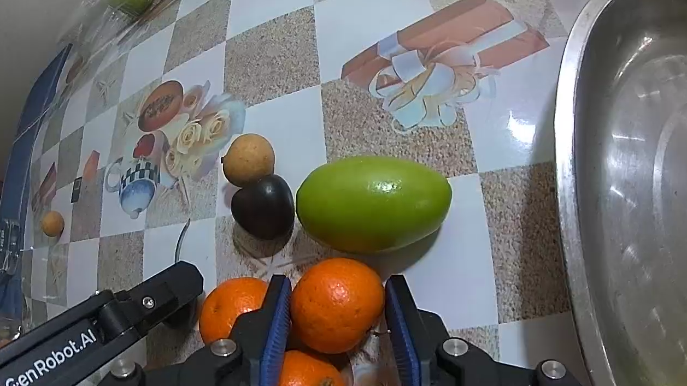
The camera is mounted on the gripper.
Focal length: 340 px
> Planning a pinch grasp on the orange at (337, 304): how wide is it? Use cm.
3.2 cm
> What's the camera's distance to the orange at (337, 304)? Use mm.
106 mm
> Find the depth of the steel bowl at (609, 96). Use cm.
10.7 cm
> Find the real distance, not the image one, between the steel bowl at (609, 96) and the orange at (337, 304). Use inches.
5.7 in
